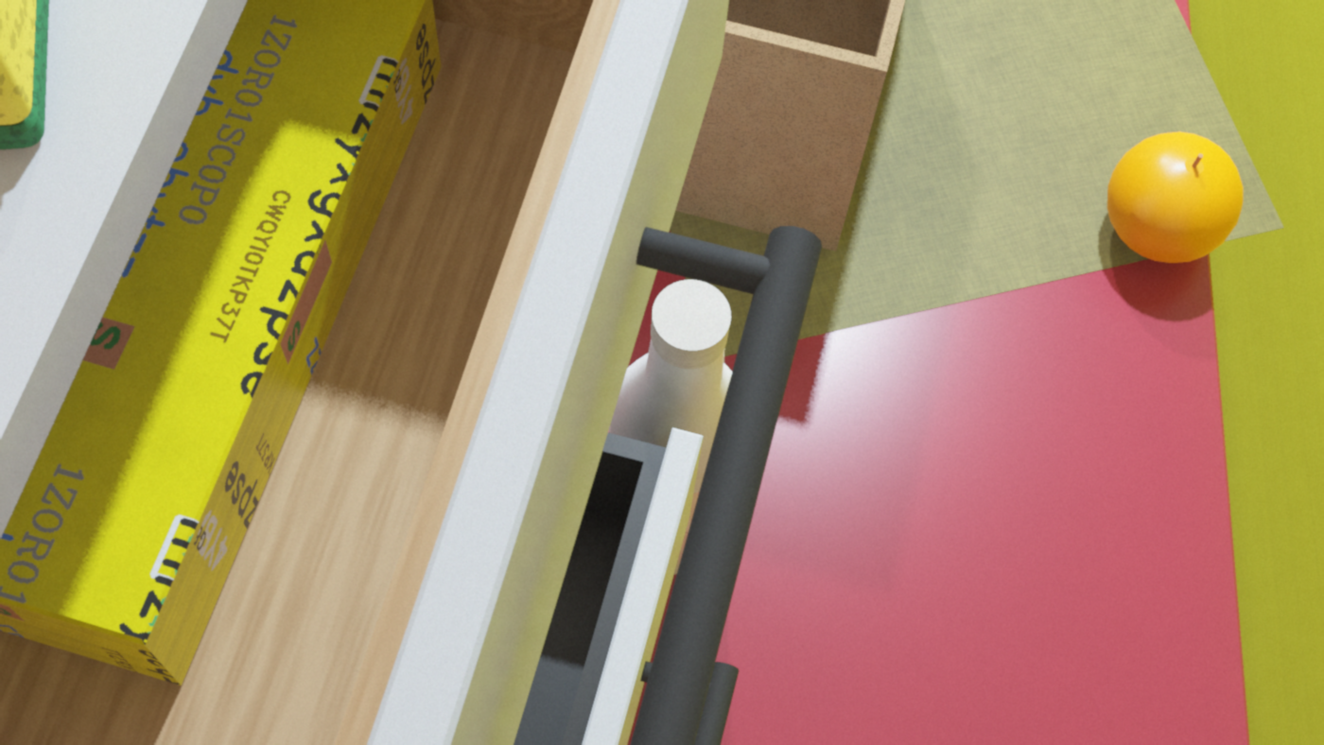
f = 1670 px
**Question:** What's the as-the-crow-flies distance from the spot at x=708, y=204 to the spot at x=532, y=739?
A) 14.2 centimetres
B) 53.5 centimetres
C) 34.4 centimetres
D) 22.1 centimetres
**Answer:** C) 34.4 centimetres

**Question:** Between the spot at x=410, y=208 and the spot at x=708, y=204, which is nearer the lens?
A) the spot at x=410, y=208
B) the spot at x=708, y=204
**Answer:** A) the spot at x=410, y=208

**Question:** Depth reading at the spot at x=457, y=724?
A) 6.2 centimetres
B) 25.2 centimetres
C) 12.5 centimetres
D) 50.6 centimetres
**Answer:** B) 25.2 centimetres

